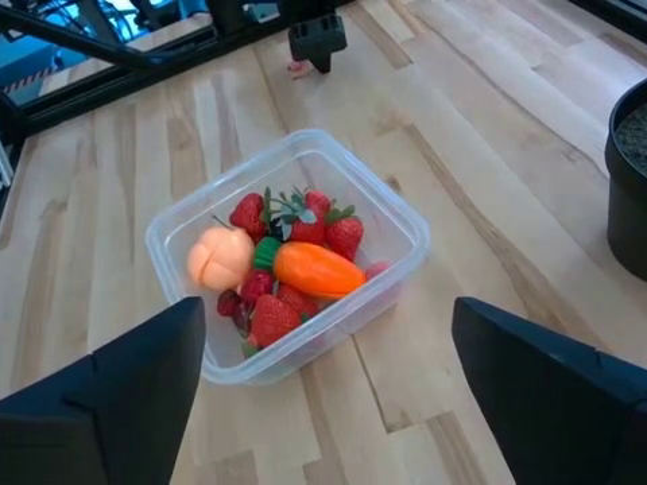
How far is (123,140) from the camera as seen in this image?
0.561 meters

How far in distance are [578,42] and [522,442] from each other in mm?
498

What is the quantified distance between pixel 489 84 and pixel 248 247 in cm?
30.1

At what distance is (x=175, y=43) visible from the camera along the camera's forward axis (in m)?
0.656

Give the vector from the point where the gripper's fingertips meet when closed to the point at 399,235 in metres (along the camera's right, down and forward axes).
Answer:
(0.047, -0.024, 0.193)

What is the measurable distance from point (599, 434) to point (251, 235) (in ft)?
1.005

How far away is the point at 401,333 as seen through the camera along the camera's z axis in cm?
31.0

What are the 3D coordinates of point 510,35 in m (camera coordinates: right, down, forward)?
(0.207, -0.230, 0.494)

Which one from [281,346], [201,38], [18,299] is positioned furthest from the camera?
[201,38]

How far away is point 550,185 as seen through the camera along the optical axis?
1.177ft

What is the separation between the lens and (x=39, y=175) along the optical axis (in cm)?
56.0

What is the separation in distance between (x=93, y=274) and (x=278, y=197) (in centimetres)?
20.6

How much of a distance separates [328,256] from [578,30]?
38.2 cm

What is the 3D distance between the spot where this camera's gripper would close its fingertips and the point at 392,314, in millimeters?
218

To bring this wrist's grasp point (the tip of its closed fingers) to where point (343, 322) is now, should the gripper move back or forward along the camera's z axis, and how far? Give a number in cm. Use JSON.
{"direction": "forward", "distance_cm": 18.1}

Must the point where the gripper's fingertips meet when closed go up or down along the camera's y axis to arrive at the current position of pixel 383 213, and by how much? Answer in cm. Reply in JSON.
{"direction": "up", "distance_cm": 3.9}

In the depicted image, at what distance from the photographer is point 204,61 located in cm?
63.5

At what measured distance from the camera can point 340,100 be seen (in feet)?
1.633

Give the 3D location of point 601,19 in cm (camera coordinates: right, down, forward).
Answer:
(29.2, -23.4, 47.1)

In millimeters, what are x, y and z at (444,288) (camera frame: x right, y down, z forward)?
(87, 34, 324)

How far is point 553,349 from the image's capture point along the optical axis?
0.078 metres

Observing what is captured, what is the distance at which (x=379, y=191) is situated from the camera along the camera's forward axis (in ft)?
1.002

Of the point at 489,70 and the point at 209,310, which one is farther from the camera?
the point at 489,70

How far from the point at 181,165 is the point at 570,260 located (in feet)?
1.302

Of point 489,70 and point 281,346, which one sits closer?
point 281,346

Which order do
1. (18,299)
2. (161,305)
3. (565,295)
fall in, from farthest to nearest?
(18,299), (161,305), (565,295)

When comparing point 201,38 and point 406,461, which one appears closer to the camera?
point 406,461
